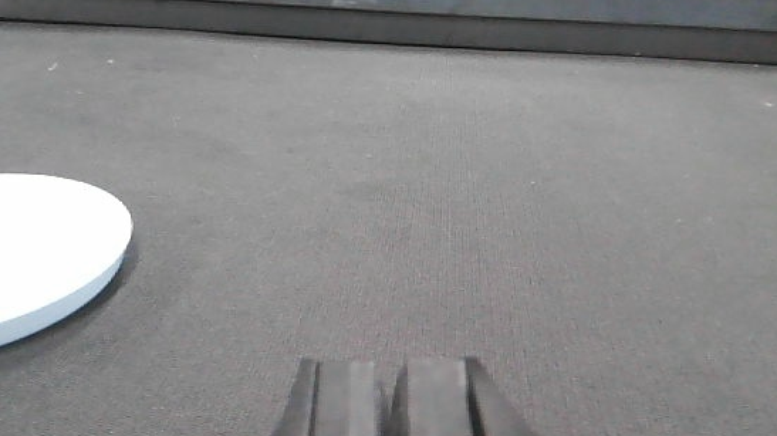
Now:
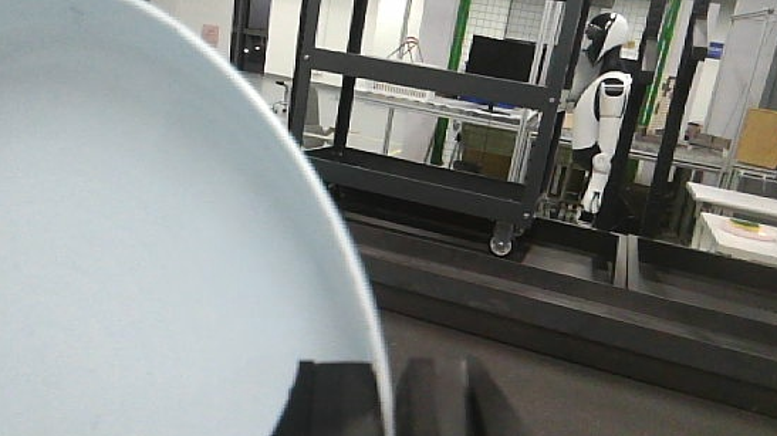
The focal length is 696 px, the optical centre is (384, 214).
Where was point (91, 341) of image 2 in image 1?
out of view
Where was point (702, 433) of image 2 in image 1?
[591, 75]
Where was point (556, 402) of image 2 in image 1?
[442, 75]
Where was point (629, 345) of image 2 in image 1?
[509, 13]
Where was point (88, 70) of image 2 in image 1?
out of view
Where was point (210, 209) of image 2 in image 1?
out of view
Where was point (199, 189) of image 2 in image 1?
out of view
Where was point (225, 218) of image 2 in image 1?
out of view
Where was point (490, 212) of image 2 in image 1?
out of view
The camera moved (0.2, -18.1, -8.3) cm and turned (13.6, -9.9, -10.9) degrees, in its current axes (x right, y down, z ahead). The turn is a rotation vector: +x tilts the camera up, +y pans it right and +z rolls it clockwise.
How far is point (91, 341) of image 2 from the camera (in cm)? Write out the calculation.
Same point in image 1: out of view, so can't triangulate
Depth ≈ 15.8 cm
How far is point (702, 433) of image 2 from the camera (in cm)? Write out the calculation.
Same point in image 1: (591, 75)
Lens distortion: small
Without the rotation = (591, 75) rotated by (-13.6, 9.9, 10.9) degrees = (735, 293)
Shift in y = 293 − 433 = -140 px
Pixels from centre = 293 − 214 = 79 px
Depth = (focal length × move down − pixels from centre × move ahead) ÷ shift = (696 × (-18.1) − 79 × (-8.3)) ÷ (-140) = (-12597.6 − (-655.7)) ÷ (-140) = -11941.9 ÷ (-140) = 85.3 cm
